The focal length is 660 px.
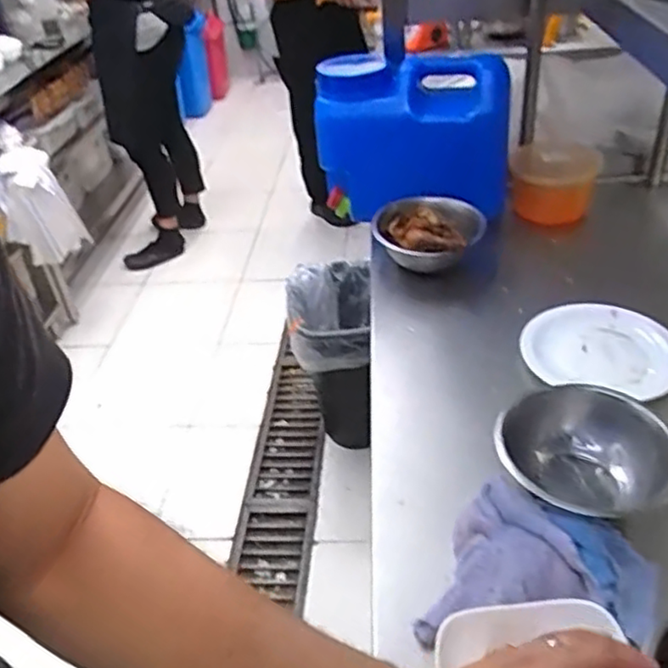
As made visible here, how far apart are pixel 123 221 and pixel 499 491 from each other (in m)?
2.48

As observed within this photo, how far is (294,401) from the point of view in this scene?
6.765 ft

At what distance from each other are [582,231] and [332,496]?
1.03m

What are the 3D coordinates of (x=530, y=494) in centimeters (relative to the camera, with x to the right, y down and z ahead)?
(18.5, 15.1, 62.2)

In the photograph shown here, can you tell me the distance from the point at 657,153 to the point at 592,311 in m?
0.41

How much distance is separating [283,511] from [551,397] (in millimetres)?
1191

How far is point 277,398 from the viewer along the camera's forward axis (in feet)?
6.92

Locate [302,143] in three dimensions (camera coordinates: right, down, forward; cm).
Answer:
(-12.0, -73.1, 253.6)

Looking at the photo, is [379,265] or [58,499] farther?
[379,265]

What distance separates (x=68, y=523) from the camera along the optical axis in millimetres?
405

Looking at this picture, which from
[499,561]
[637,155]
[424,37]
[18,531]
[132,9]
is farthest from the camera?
[132,9]

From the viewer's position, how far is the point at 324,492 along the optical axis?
178.2 cm

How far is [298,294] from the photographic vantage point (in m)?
1.73

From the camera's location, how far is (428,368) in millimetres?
906

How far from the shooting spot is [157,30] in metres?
2.16

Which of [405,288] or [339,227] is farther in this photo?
[339,227]

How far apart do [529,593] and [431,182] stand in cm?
66.8

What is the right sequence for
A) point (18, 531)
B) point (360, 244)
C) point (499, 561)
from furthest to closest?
point (360, 244) → point (499, 561) → point (18, 531)

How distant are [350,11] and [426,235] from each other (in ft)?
4.59

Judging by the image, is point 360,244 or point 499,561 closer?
point 499,561

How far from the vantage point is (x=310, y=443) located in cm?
194.2

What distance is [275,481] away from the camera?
73.31 inches

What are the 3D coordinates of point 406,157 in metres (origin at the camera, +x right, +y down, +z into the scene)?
(0.113, -0.275, 1.030)
